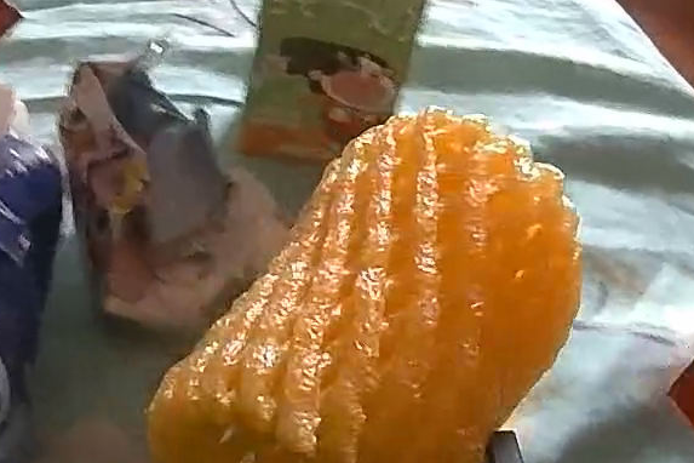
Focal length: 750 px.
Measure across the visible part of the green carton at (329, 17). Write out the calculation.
Real size: about 4.2 cm
Opposite edges: (261, 8), (417, 29)
Apparent size = sqrt((417 - 261)^2 + (29 - 8)^2) = 157 px
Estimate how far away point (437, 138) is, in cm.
13.1
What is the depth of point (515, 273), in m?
0.117
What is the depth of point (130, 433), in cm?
15.2
